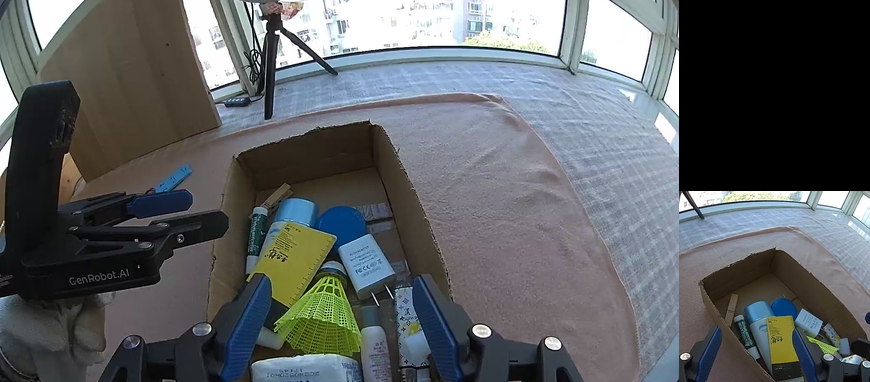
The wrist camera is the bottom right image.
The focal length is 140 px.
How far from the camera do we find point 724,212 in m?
0.462

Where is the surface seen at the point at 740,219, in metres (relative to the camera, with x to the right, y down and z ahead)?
(-0.117, -0.240, 0.452)

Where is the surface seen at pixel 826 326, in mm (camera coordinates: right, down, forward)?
(98, 74, 242)

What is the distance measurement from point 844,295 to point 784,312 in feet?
0.688

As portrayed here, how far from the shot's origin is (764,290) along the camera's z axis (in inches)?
10.74

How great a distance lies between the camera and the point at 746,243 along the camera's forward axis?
0.362 metres

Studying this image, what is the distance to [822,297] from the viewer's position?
25.0cm

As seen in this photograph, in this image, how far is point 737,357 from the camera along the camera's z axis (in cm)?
18.6

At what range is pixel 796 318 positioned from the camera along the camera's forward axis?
240 millimetres

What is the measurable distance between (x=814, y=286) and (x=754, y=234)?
250 millimetres

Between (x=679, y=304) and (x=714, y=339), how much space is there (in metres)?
0.166

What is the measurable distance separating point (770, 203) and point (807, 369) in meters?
0.707

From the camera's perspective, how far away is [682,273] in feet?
0.807

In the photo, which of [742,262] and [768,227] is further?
[768,227]

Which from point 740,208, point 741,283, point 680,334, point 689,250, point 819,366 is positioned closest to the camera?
point 819,366

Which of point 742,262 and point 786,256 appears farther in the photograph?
point 786,256

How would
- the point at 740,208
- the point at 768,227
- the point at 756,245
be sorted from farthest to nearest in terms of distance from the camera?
the point at 740,208, the point at 768,227, the point at 756,245

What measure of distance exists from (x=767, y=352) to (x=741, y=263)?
14.2 cm

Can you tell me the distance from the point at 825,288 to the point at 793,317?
0.077m

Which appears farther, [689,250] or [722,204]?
[722,204]

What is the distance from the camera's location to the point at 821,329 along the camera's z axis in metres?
0.236

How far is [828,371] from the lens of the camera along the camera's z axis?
0.063 metres

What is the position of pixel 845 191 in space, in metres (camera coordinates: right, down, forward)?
(0.726, -0.923, 1.017)
